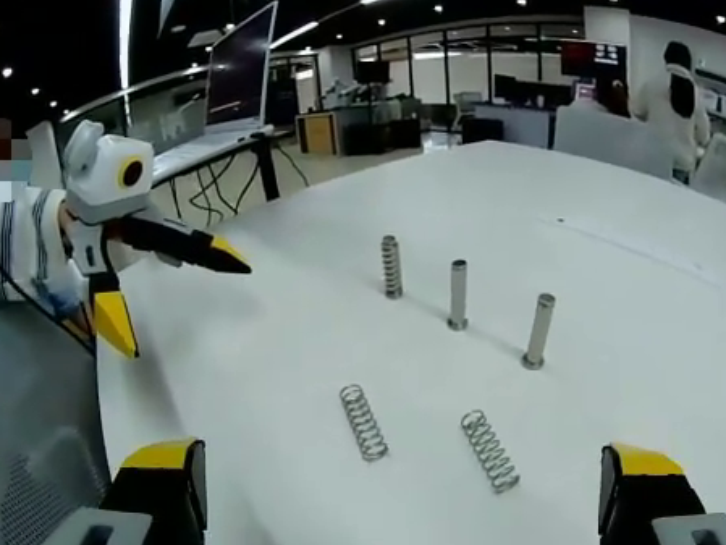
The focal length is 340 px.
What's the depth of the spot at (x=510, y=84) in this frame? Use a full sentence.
The distance from the camera to the spot at (x=510, y=84) is 434.0 centimeters.

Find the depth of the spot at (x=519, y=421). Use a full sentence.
Relative to the camera, the spot at (x=519, y=421) sits at a depth of 18.3 centimeters.

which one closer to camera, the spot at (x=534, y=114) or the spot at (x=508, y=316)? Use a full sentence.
Comparing the spot at (x=534, y=114) and the spot at (x=508, y=316), the smaller distance from the camera belongs to the spot at (x=508, y=316).

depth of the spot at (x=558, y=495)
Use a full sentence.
The spot at (x=558, y=495) appears at a camera distance of 13.3 centimeters.

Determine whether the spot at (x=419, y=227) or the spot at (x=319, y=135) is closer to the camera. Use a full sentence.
Of the spot at (x=419, y=227) and the spot at (x=319, y=135), the shallower in depth is the spot at (x=419, y=227).

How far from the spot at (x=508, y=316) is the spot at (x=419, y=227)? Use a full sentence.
Measured point to point, the spot at (x=419, y=227) and the spot at (x=508, y=316) are 21.7 centimeters apart.

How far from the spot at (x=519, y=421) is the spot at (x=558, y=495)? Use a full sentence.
The 3D distance between the spot at (x=558, y=495) and the spot at (x=519, y=421) comes to 5.7 centimeters.

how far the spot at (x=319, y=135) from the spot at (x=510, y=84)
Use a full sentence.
The distance from the spot at (x=319, y=135) to the spot at (x=510, y=84) is 305.3 centimeters.

